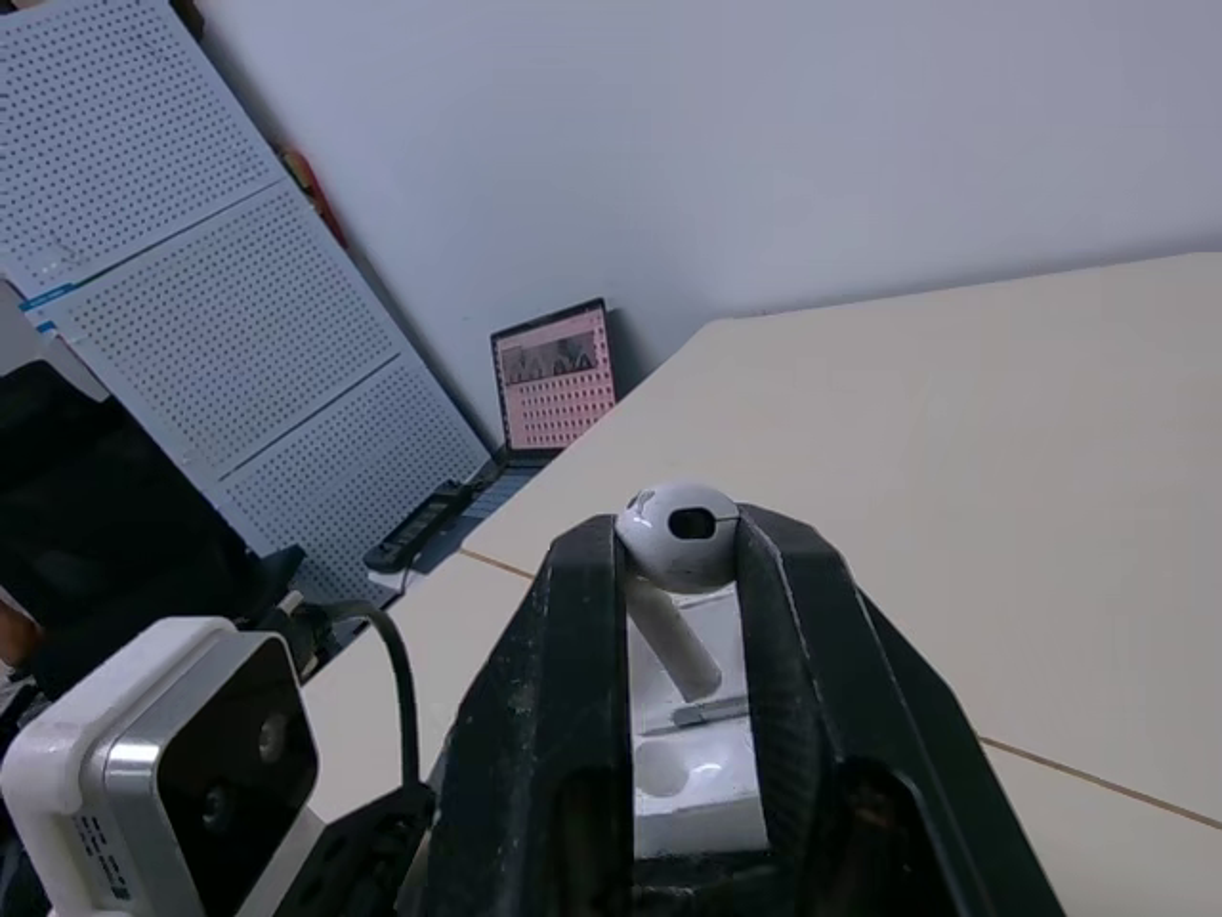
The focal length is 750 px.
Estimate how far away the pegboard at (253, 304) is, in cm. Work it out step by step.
True span ≈ 42.8 cm
Edges: (122, 399), (335, 247)
Span in pixels = √((335 - 122)² + (399 - 247)²) = 262 px
Distance = focal length × true span / span in pixels = 750 × 42.8 / 262 = 122.5 cm
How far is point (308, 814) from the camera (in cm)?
16.9
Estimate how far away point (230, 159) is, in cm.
122.8
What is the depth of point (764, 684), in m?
0.077
